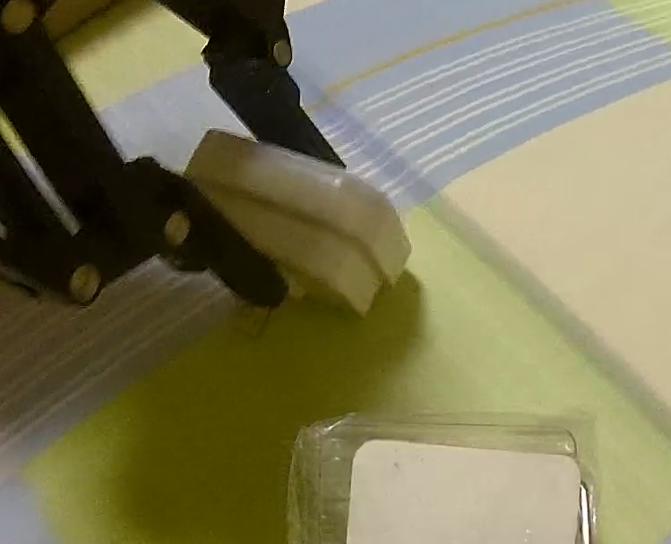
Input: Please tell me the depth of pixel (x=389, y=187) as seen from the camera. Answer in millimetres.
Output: About 252 mm
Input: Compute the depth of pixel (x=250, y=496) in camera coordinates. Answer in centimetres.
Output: About 18.7 cm
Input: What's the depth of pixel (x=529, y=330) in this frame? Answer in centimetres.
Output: About 21.2 cm
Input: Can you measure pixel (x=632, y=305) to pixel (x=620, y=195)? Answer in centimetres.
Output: About 5.2 cm
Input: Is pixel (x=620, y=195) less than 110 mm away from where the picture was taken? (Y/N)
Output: N
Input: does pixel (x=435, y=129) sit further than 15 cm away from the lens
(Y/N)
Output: Y
